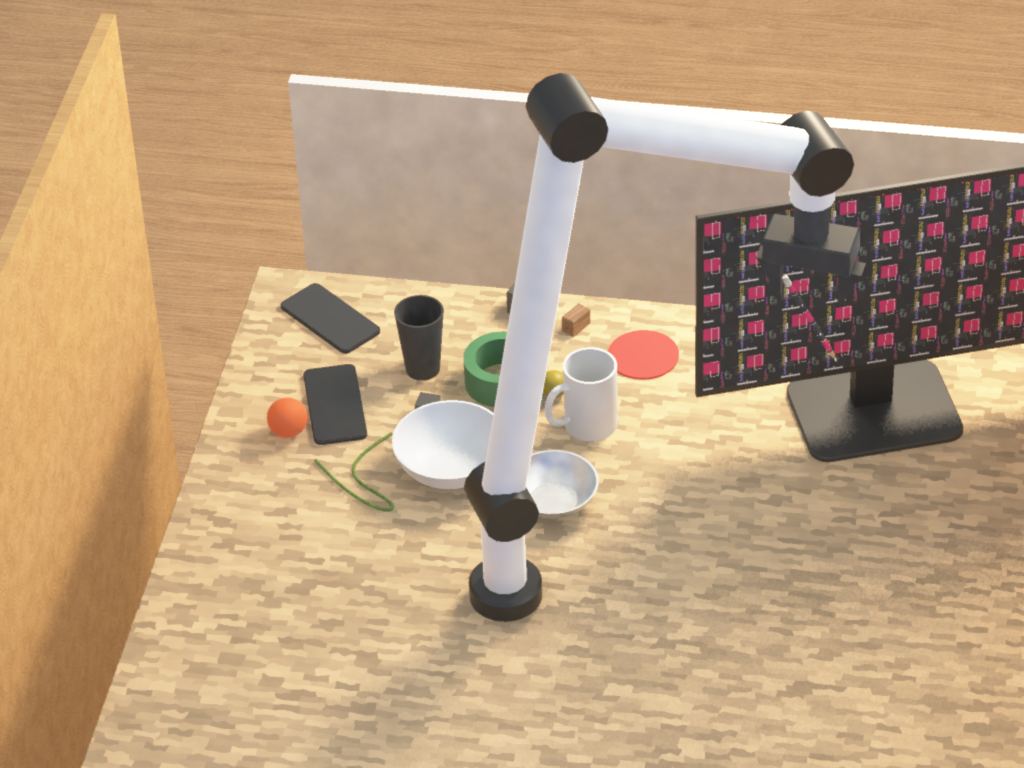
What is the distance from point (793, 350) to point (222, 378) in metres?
0.83

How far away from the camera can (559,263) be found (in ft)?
13.52

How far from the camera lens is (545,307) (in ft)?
13.63

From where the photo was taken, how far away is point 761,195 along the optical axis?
5.13 meters

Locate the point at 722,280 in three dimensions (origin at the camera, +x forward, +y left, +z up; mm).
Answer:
(4518, -280, 138)

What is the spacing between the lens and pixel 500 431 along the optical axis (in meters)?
4.28

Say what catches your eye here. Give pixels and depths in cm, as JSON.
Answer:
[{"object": "ball", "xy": [287, 417], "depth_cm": 470.9}, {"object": "pencil", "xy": [808, 315], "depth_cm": 437.5}]

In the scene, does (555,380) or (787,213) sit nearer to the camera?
(787,213)

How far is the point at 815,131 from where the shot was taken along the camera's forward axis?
416.8 cm

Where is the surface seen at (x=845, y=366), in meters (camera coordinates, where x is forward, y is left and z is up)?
(4.670, -0.459, 0.024)

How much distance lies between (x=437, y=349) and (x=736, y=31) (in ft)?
6.90

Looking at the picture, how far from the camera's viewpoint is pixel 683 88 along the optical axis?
6589 mm

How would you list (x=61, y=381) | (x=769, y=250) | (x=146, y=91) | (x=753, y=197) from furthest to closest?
(x=146, y=91)
(x=753, y=197)
(x=61, y=381)
(x=769, y=250)

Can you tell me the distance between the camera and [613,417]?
4715 mm

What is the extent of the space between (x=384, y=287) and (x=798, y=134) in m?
1.00

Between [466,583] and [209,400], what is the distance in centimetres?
153.7

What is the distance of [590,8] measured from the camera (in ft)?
22.29

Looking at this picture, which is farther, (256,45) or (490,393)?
(256,45)
